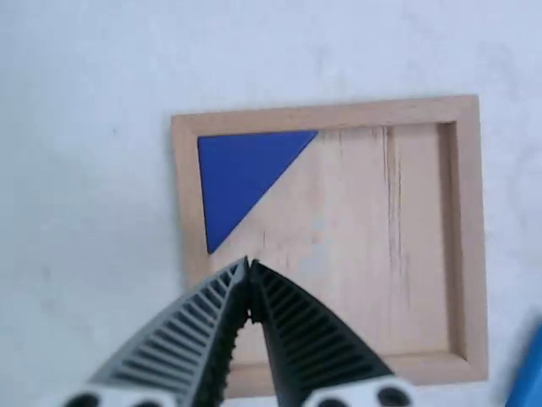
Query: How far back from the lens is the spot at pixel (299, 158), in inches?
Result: 6.1
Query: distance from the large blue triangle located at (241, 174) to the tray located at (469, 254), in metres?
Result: 0.095
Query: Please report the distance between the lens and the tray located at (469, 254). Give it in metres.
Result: 0.152
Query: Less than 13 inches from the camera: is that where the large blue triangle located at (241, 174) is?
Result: Yes.
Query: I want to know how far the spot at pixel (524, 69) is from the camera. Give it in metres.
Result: 0.146
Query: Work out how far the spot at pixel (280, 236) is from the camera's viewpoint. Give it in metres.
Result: 0.160
